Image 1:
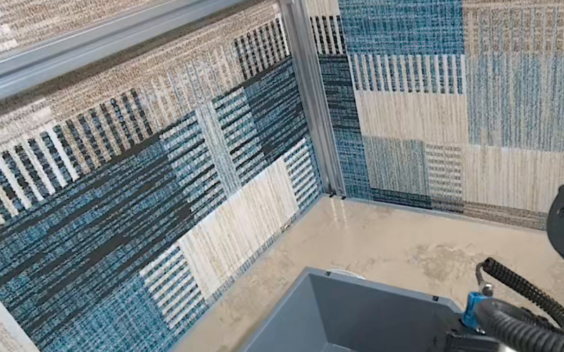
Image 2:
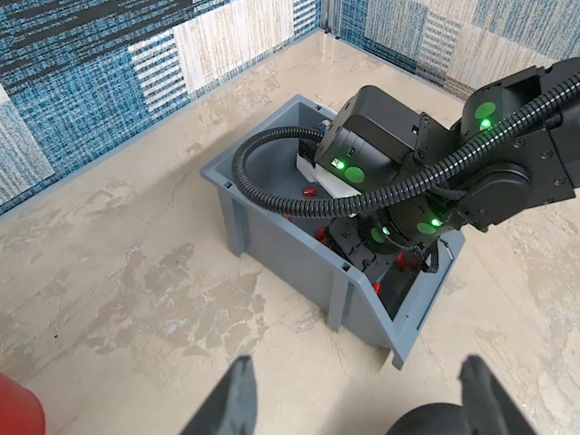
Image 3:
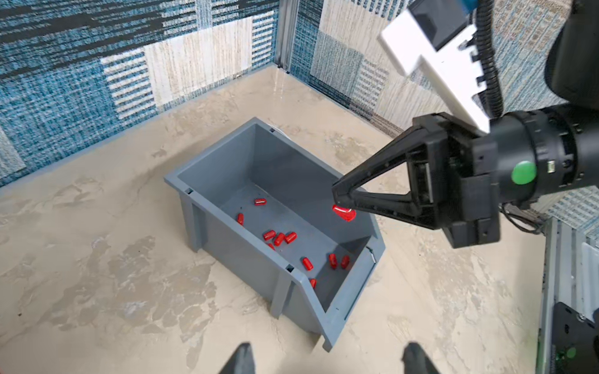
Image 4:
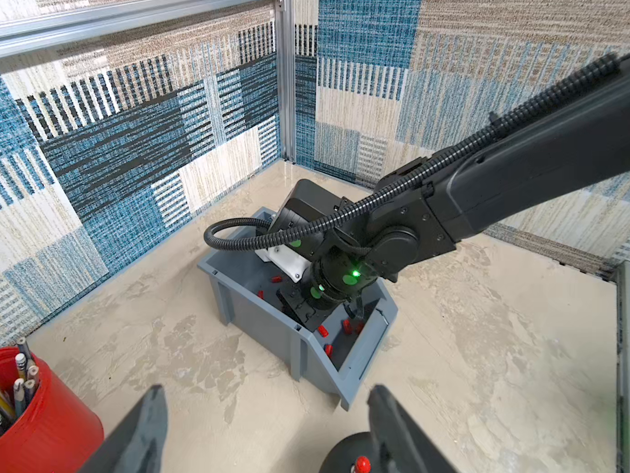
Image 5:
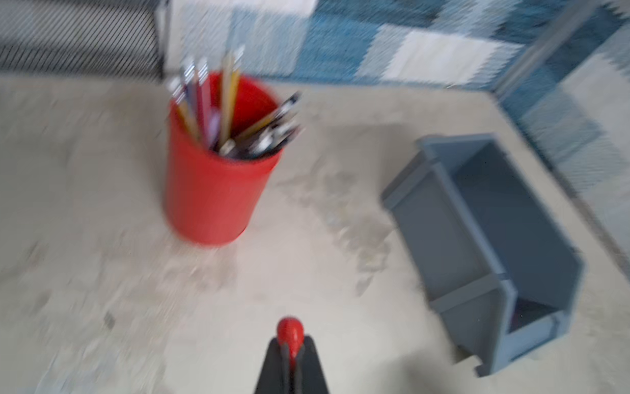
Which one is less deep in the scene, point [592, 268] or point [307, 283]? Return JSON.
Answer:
{"value": "point [307, 283]"}
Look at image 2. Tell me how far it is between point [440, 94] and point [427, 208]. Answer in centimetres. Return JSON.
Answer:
{"value_cm": 45.0}
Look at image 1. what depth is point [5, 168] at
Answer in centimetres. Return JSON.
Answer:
{"value_cm": 57.1}
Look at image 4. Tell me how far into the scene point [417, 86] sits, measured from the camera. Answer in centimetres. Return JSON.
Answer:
{"value_cm": 63.6}
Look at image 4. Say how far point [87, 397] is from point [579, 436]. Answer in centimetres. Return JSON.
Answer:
{"value_cm": 61.4}
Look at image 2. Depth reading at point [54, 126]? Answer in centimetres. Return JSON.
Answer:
{"value_cm": 53.9}
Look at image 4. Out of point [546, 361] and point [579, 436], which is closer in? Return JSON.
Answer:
{"value": "point [579, 436]"}
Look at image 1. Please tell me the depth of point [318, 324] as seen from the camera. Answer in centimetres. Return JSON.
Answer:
{"value_cm": 59.3}
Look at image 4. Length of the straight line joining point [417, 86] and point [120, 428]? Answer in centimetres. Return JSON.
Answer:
{"value_cm": 69.5}
